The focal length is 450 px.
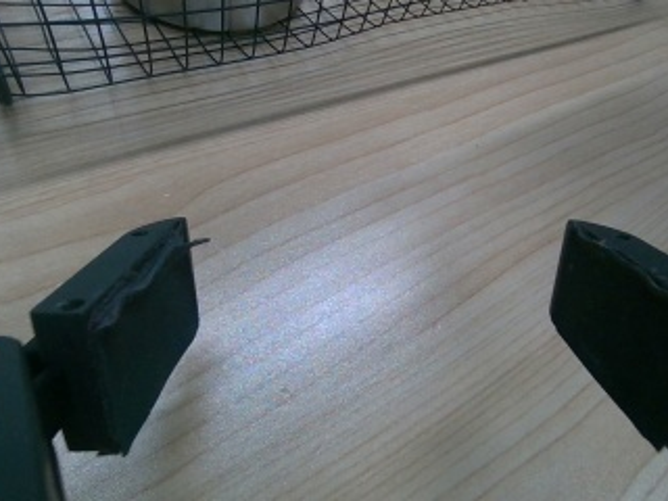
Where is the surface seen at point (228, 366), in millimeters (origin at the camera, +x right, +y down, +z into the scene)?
(-28, 31, 120)

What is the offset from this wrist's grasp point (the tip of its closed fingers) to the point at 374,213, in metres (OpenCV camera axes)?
(0.001, -0.015, 0.045)

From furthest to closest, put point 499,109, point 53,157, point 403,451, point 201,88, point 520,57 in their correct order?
1. point 520,57
2. point 499,109
3. point 201,88
4. point 53,157
5. point 403,451

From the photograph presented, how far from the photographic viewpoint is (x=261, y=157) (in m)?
0.160

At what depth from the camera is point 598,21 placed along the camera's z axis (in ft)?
0.869

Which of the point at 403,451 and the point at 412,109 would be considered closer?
the point at 403,451

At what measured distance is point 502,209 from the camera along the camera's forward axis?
0.549 ft

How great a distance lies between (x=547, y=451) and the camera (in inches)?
4.83

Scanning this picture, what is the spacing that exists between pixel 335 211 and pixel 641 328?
9.8cm

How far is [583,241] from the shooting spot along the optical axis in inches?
3.44

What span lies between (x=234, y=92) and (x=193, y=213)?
58mm

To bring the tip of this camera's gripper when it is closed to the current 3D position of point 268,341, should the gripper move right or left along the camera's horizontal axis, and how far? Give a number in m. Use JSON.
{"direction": "left", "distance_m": 0.031}

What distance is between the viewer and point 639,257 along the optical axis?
0.078 meters

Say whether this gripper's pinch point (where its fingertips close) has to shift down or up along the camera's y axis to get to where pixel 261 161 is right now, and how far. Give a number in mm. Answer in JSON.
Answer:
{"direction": "up", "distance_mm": 33}

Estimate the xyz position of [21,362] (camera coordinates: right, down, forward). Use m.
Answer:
(-0.043, 0.015, 0.063)

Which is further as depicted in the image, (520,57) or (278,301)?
(520,57)

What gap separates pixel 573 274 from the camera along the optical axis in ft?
0.301

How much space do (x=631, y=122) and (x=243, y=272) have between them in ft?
0.658

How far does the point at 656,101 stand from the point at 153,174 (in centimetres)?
24.6

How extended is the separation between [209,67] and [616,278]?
16.1cm

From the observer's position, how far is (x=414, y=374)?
128 millimetres

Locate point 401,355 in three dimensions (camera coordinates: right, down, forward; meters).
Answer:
(0.020, 0.030, 0.130)

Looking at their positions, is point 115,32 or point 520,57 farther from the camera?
point 520,57

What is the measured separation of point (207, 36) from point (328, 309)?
129 millimetres

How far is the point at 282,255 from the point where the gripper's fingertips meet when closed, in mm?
41

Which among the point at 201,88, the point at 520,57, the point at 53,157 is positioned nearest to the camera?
the point at 53,157

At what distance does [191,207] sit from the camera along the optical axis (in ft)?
0.473
